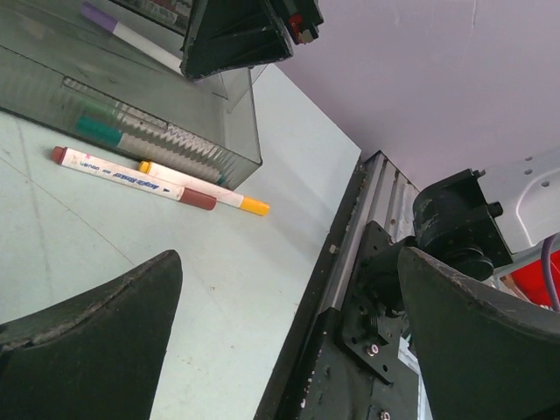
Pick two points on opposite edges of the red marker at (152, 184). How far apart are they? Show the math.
Physical size: about 12.2 cm
Endpoints: (52, 152), (215, 204)
Apparent size = sqrt((215 - 52)^2 + (204 - 152)^2) = 171 px
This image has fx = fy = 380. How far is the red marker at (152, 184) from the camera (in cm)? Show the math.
Depth = focal length * physical size / apparent size = 380 * 12.2 / 171 = 27.1 cm
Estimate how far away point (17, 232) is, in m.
0.215
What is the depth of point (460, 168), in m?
0.631
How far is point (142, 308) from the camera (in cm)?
11.1
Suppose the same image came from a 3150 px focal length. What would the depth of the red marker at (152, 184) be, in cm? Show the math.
Depth = focal length * physical size / apparent size = 3150 * 12.2 / 171 = 224.7 cm
